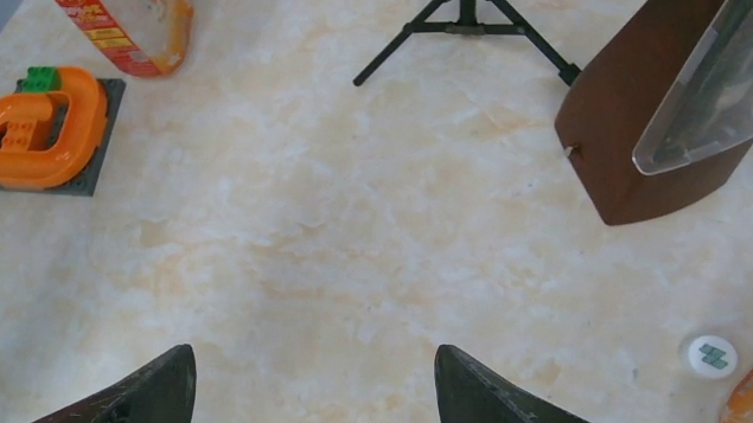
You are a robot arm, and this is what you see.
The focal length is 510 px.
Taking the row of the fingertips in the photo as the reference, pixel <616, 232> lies above it.
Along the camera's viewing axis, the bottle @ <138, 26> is 17.4 in out.
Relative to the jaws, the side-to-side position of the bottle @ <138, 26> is 6.3 in to the left.
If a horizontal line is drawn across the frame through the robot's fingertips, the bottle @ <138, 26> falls above it.
